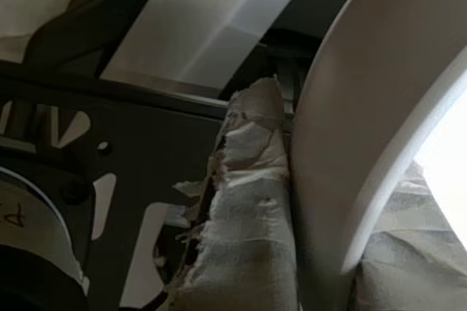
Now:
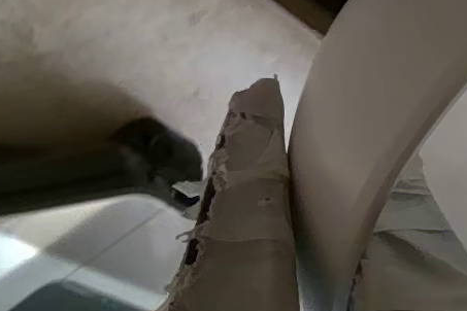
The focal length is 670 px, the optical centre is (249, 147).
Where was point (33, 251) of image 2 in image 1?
out of view
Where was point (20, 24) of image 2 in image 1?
out of view
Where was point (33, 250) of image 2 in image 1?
out of view
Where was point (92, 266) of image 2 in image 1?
out of view
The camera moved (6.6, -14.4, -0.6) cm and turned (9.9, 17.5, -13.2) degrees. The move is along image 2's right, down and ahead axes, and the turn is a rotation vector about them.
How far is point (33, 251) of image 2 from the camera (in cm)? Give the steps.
Match in image 1: out of view, so can't triangulate
Depth ≈ 47.2 cm
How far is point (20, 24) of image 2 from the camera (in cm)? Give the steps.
Match in image 1: out of view, so can't triangulate
Depth ≈ 63.0 cm
